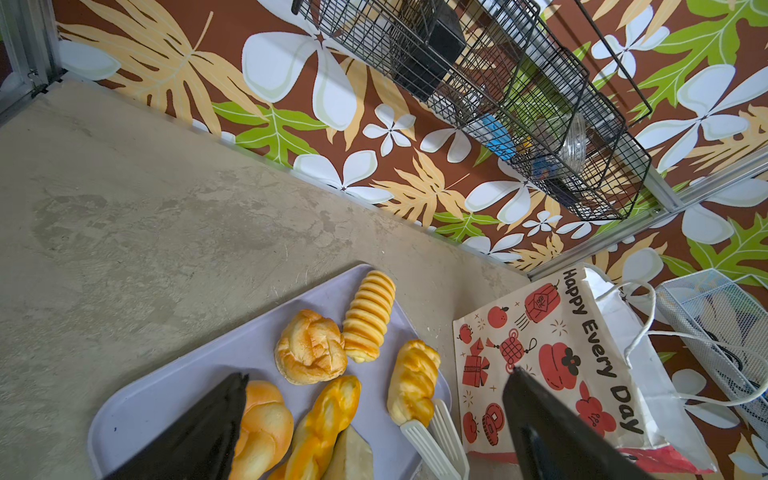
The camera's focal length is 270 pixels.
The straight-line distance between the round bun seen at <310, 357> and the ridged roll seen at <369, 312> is 11.3 cm.
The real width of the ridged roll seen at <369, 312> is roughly 6.5 cm.
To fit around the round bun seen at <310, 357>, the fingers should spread 8.5 cm.
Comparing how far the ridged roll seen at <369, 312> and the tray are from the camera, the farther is the ridged roll.
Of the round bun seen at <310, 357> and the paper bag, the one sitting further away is the paper bag.
